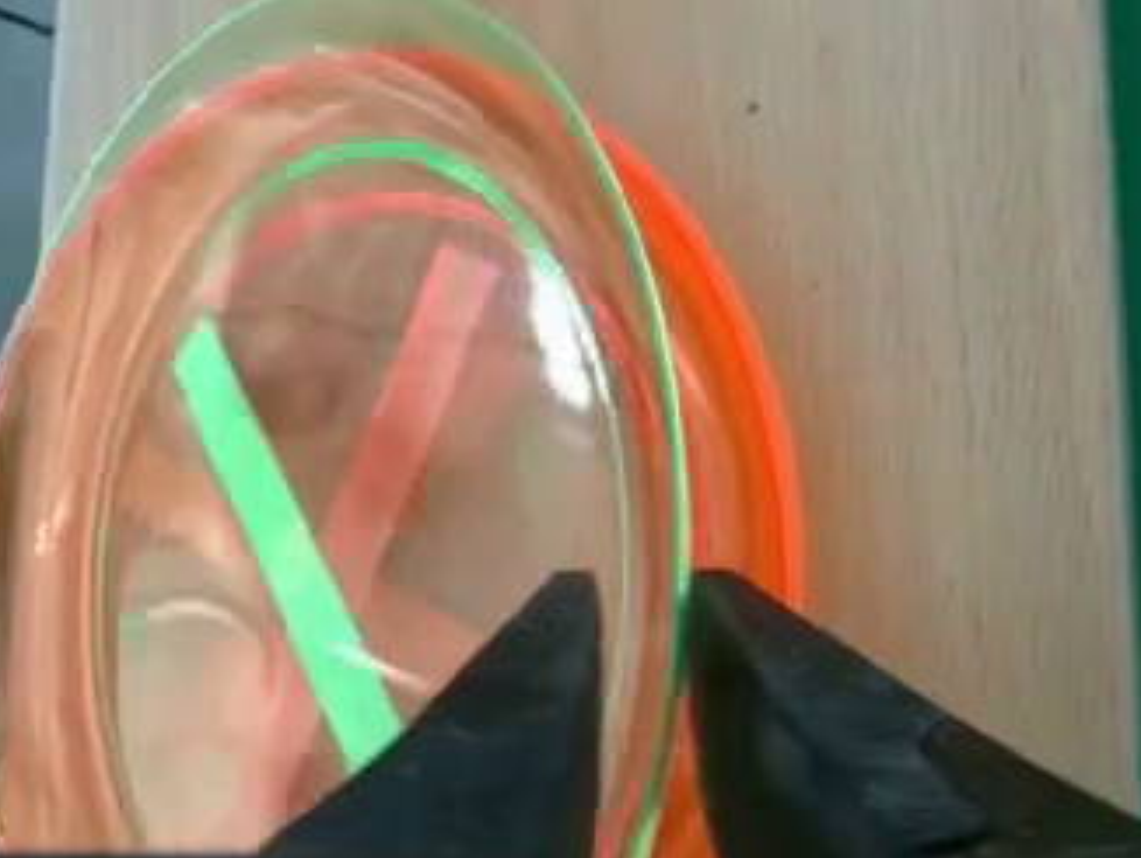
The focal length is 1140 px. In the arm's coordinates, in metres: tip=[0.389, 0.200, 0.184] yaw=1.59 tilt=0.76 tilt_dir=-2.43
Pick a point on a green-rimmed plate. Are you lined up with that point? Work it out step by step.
Green-rimmed plate: pixel (327, 502)
Where the gripper would land if it went straight down: (1008, 666)
Offset right in the image ≈ -0.067 m
Offset up in the image ≈ 0.023 m
Image right, in the arm's axes = (cos(yaw), sin(yaw)) = (cos(1.59), sin(1.59)) = (-0.019, 1.000)
Image up, in the arm's axes = (-sin(yaw), cos(yaw)) = (-1.000, -0.019)
Move = offset right * image right + offset up * image up = -0.067 * (-0.019, 1.000) + 0.023 * (-1.000, -0.019) = (-0.022, -0.067) m
Target = tip + move = (0.389, 0.200) + (-0.022, -0.067) = (0.367, 0.133) m
Distance to move = sqrt((-0.022)^2 + (-0.067)^2) = 0.071 m
Lined up (within 0.02 m)? 0.071 >= 0.02, so no
